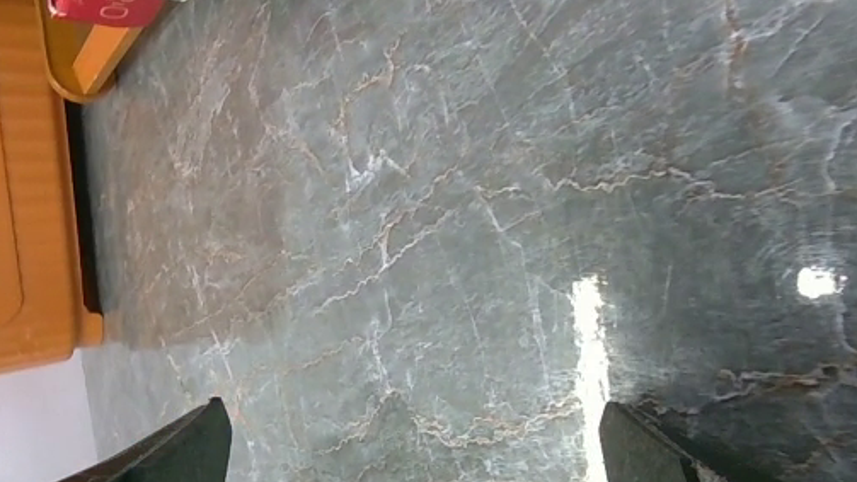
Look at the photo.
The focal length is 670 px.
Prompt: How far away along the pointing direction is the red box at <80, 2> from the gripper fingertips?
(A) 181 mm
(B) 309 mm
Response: (A) 181 mm

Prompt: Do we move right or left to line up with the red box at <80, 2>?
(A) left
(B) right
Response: (A) left

